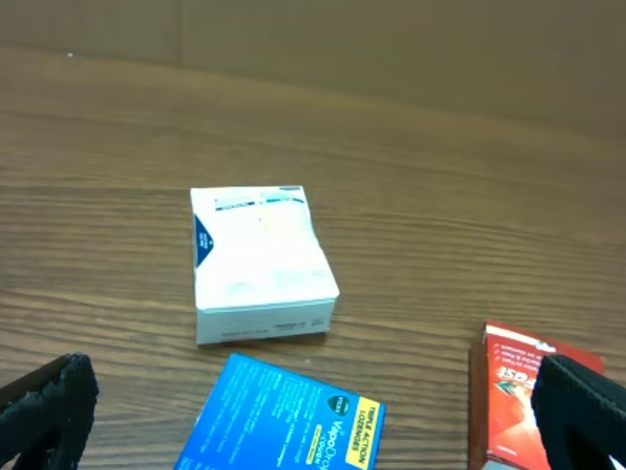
Prompt: How far must I push the gripper forward so the fingertips line up with the blue box at (285, 422)?
Response: 79 mm

Prompt: What planar move lines the claw up with the blue box at (285, 422), no forward motion?
Response: 11 mm left; 102 mm down

Prompt: Horizontally speaking, is the white box at (265, 285) right of the tool tip?
Response: no

